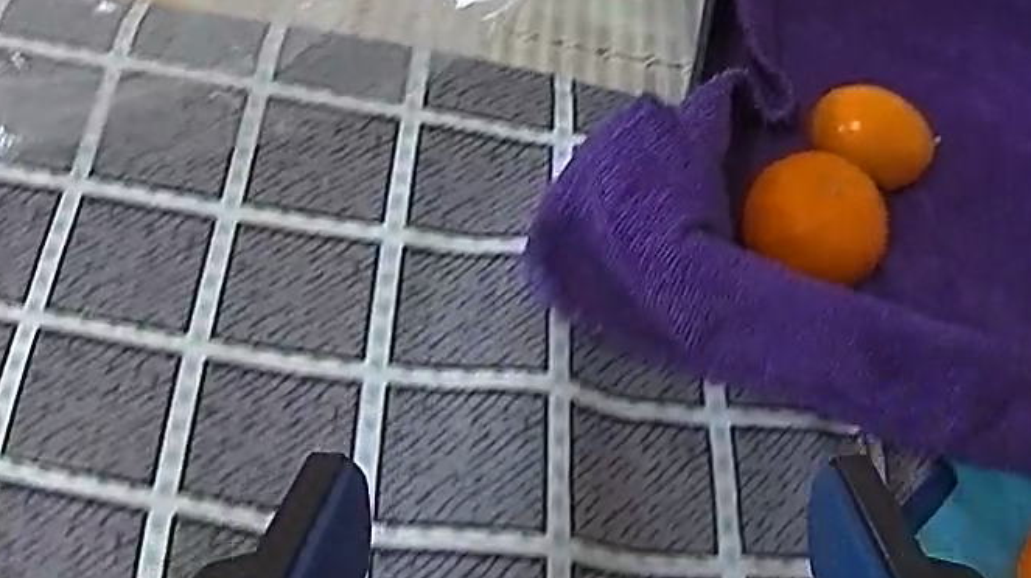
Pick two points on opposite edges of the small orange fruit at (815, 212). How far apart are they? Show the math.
Actual size: about 3.9 cm
Opposite edges: (752, 184), (885, 244)
Size in pixels = sqrt((885 - 752)^2 + (244 - 184)^2) = 146 px
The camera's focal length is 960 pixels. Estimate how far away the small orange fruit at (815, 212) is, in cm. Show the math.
Distance = focal length * actual size / size in pixels = 960 * 3.9 / 146 = 25.6 cm
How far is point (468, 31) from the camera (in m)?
0.294
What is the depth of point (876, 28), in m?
0.345
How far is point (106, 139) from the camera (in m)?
0.228
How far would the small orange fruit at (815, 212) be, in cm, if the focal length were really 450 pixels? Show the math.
Distance = focal length * actual size / size in pixels = 450 * 3.9 / 146 = 12.0 cm
